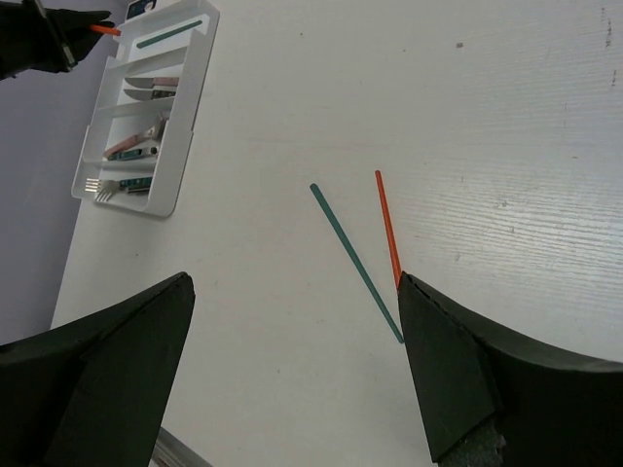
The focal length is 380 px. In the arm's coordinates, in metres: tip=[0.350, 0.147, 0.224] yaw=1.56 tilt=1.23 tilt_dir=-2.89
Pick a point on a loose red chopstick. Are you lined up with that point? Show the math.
Loose red chopstick: pixel (388, 229)
Where the gripper would land if it went straight down: (451, 312)
Error right in the picture: about -0.050 m
Error up in the picture: about 0.078 m
Picture right, in the arm's axes = (cos(yaw), sin(yaw)) = (cos(1.56), sin(1.56)) = (0.011, 1.000)
Picture up, in the arm's axes = (-sin(yaw), cos(yaw)) = (-1.000, 0.011)
Move = error right * picture right + error up * picture up = -0.050 * (0.011, 1.000) + 0.078 * (-1.000, 0.011) = (-0.079, -0.049) m
Target = tip + move = (0.350, 0.147) + (-0.079, -0.049) = (0.271, 0.098) m
Length of the move = sqrt((-0.079)^2 + (-0.049)^2) = 0.093 m
Lined up (within 0.02 m)? 0.093 >= 0.02, so no
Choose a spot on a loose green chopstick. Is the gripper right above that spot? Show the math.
Loose green chopstick: pixel (357, 264)
Where the gripper would land if it went straight down: (451, 312)
Error right in the picture: about -0.086 m
Error up in the picture: about 0.049 m
Picture right, in the arm's axes = (cos(yaw), sin(yaw)) = (cos(1.56), sin(1.56)) = (0.011, 1.000)
Picture up, in the arm's axes = (-sin(yaw), cos(yaw)) = (-1.000, 0.011)
Move = error right * picture right + error up * picture up = -0.086 * (0.011, 1.000) + 0.049 * (-1.000, 0.011) = (-0.050, -0.085) m
Target = tip + move = (0.350, 0.147) + (-0.050, -0.085) = (0.300, 0.062) m
Length of the move = sqrt((-0.050)^2 + (-0.085)^2) = 0.099 m
Lined up (within 0.02 m)? 0.099 >= 0.02, so no
